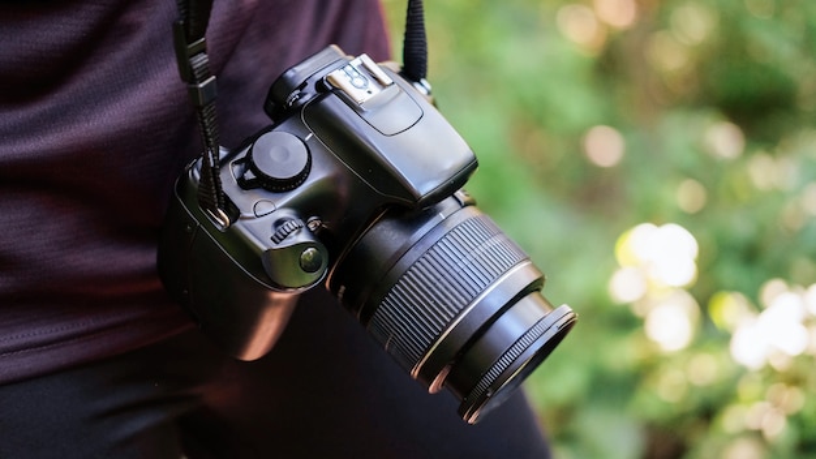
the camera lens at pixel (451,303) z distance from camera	49.1cm
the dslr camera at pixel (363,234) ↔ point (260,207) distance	4.0cm
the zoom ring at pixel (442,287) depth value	49.2cm
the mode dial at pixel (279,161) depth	48.1cm
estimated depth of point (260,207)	47.8cm
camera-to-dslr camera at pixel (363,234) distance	49.8cm
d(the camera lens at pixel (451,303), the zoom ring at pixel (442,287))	0.6cm
